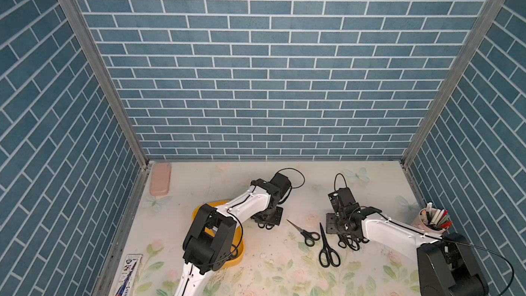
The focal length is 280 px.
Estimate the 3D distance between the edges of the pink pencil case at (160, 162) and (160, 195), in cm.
16.9
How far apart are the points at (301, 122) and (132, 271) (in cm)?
81.3
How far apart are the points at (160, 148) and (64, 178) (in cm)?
47.9
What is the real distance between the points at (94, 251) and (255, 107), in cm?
75.3
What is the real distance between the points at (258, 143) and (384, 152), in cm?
57.1
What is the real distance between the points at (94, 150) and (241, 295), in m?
0.68
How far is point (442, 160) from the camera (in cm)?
103.5
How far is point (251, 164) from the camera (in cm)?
122.9
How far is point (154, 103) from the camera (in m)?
1.04
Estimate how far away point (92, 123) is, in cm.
90.5
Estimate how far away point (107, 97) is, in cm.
98.9
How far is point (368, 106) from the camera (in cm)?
106.3
